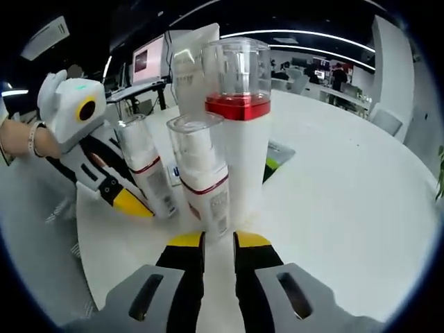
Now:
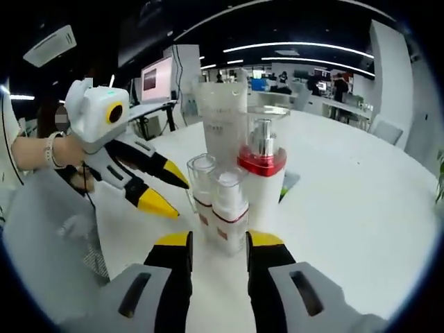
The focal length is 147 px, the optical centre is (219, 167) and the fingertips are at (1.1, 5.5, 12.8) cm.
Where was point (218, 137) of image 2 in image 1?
[188, 87]
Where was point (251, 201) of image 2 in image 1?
[230, 163]
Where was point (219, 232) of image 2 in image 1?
[191, 208]
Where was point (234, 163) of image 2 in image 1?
[204, 110]
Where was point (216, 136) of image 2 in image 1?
[187, 87]
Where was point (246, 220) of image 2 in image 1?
[227, 193]
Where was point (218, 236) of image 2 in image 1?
[191, 214]
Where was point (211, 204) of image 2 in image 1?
[179, 168]
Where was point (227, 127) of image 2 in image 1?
[197, 75]
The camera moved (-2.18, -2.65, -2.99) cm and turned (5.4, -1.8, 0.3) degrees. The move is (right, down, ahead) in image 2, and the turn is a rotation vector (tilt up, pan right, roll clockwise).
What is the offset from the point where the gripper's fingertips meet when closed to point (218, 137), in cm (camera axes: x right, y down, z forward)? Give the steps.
Match in image 1: (188, 87)
Lens distortion: too large to triangulate
Depth ≈ 14.9 cm
Right of the camera = (x − centre x) × depth ÷ focal length = (218 − 219) × 14.9 ÷ 147 = -0.1 cm
Down from the camera = (y − centre y) × depth ÷ focal length = (137 − 167) × 14.9 ÷ 147 = -3.0 cm
From the fingertips = (right, down, depth) − fingertips = (-0.1, -3.0, 14.9) − (1.1, 5.5, 12.8) = (-1.2, -8.5, 2.1) cm
Between the fingers? no
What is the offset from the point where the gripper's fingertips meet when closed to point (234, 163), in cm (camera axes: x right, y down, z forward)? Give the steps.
Match in image 1: (204, 110)
Lens distortion: small
Corrected for the turn = (204, 110) rotated by (-5.4, 1.8, -0.3) degrees = (209, 126)
Parallax in y = 126 − 163 = -37 px
Pixels from centre = 126 − 167 = -41 px
Depth = (focal length × move down − pixels from centre × move ahead) ÷ parallax = (147 × (-2.65) − (-41) × (-2.99)) ÷ (-37) = (-389.55 − 122.59) ÷ (-37) = -512.14 ÷ (-37) = 13.8 cm
Right of the camera = (x − centre x) × depth ÷ focal length = (234 − 219) × 13.8 ÷ 147 = 1.4 cm
Down from the camera = (y − centre y) × depth ÷ focal length = (163 − 167) × 13.8 ÷ 147 = -0.4 cm
From the fingertips = (right, down, depth) − fingertips = (1.4, -0.4, 13.8) − (1.1, 5.5, 12.8) = (0.3, -5.9, 1.0) cm
Between the fingers? no
